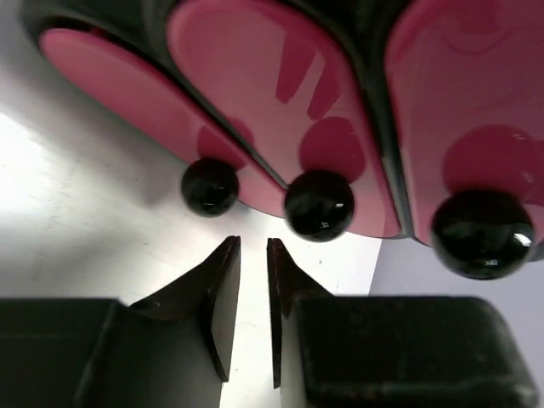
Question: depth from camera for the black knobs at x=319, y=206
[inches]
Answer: roughly 5.2 in

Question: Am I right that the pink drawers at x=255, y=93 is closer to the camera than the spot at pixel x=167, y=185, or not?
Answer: yes

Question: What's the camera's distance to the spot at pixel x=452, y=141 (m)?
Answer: roughly 0.091 m

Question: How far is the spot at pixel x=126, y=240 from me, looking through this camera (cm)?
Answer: roughly 17.4 cm

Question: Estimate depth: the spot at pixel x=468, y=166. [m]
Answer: roughly 0.098 m

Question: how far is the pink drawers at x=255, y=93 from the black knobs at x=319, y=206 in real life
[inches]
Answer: roughly 2.1 in

